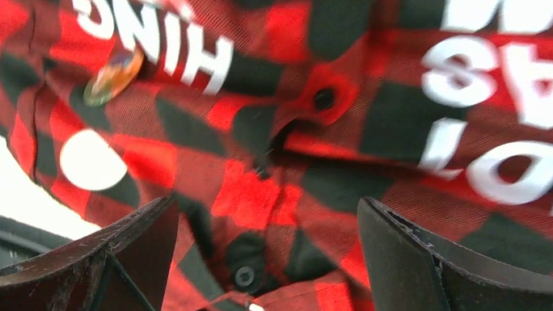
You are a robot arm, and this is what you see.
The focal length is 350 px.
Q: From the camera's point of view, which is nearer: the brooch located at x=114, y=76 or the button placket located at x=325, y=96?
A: button placket
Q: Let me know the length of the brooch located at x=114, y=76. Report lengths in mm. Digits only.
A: 46
